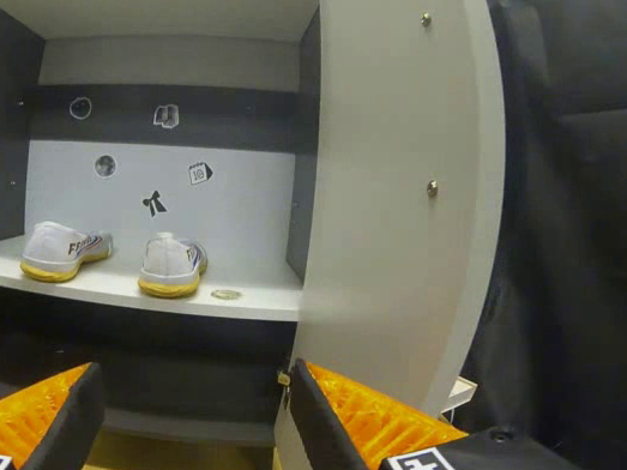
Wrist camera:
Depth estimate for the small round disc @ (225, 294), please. The depth is 42.9 cm.
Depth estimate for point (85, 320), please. The depth is 58.1 cm.
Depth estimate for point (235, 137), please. The depth is 62.9 cm.
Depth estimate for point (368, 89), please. The depth is 25.1 cm.
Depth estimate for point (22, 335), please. The depth is 50.3 cm.
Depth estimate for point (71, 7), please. The depth is 40.2 cm.
